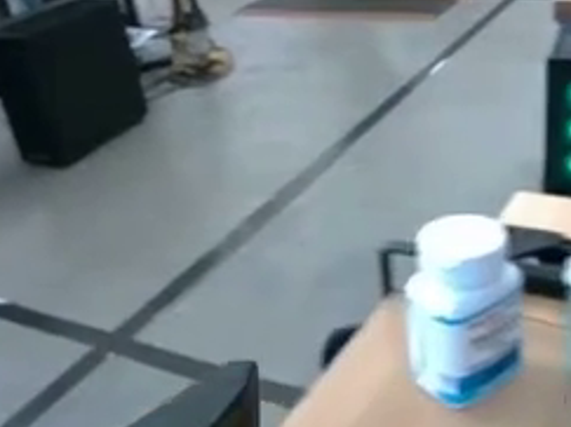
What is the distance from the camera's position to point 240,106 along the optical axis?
3.55 metres

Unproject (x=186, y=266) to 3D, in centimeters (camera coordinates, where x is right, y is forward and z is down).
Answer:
(-30.1, 240.8, 16.8)

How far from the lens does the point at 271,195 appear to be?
107.31 inches

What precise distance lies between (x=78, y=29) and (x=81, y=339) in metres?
1.53

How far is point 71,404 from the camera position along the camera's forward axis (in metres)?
1.90

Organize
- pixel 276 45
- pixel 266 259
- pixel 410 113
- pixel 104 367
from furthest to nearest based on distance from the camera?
pixel 276 45, pixel 410 113, pixel 266 259, pixel 104 367

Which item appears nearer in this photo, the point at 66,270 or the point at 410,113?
the point at 66,270

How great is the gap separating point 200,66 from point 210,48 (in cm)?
22.2

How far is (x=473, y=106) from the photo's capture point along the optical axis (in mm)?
3136

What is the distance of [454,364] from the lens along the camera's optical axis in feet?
1.15

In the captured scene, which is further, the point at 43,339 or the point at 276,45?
the point at 276,45

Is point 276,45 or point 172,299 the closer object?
point 172,299

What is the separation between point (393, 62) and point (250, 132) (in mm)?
916

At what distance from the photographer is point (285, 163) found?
115.78 inches

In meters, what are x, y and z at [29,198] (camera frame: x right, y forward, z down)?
(-0.969, 3.034, -0.052)

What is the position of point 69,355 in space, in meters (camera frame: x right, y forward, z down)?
(-0.573, 2.081, 0.383)

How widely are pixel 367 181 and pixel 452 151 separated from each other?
370 millimetres

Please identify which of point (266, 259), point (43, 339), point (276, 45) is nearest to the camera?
point (43, 339)

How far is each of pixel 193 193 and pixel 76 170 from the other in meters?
0.63

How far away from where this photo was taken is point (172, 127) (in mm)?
3440

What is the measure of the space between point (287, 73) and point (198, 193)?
1.23m

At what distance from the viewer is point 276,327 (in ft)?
6.74

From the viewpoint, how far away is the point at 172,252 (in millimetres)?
2498
